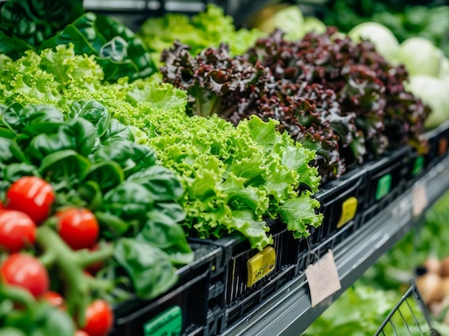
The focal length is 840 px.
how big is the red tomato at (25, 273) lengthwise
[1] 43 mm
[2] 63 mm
[1] 43 mm

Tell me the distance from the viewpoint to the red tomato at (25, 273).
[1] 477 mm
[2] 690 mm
[2] 690 mm

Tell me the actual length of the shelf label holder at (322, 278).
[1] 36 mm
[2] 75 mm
[2] 75 mm

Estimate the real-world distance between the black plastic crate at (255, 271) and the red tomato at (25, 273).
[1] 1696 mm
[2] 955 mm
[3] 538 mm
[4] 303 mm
[4] 303 mm

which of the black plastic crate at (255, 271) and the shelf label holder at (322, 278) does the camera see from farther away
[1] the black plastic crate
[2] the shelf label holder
[2] the shelf label holder

